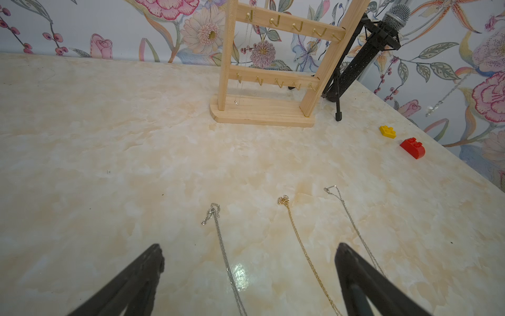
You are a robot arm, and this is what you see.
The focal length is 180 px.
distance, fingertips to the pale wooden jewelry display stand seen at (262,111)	33.8 cm
